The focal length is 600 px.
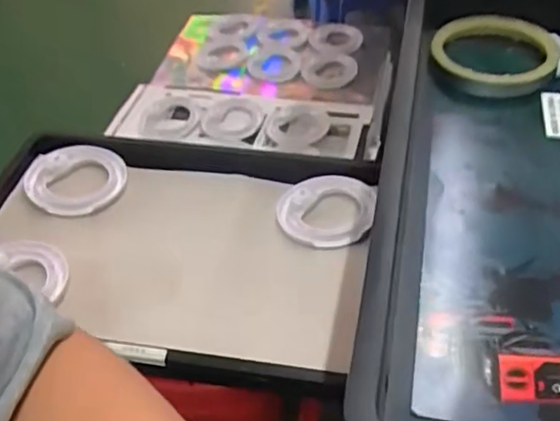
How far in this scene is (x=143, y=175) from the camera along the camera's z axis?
0.895m

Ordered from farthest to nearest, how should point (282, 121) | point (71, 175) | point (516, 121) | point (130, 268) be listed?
point (282, 121) → point (71, 175) → point (130, 268) → point (516, 121)

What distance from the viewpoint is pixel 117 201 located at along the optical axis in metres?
0.849

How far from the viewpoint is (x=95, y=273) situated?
0.772 m

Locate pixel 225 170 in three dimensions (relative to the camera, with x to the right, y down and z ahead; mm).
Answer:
(-78, -56, 887)

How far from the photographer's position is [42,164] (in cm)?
87.0

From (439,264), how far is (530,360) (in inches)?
3.82

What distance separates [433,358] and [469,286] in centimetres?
6.8

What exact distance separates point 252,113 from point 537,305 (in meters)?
0.968

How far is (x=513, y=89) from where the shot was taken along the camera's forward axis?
0.573 m

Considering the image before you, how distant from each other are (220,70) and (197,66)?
7.9cm

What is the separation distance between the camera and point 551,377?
0.353 m

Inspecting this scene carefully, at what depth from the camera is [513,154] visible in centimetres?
51.1

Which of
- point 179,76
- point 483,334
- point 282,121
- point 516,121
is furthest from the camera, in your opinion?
point 179,76

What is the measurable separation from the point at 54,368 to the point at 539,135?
44.3cm

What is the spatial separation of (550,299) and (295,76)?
1.110 meters

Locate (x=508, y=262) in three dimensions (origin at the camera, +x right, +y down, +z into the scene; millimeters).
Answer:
(166, 38, 423)

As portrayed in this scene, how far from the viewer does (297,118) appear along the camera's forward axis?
4.148ft

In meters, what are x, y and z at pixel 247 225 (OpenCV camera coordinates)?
(-0.042, 0.021, 0.794)

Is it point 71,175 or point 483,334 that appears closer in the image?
point 483,334

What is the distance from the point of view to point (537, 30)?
2.025ft

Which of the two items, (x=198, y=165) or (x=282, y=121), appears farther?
(x=282, y=121)
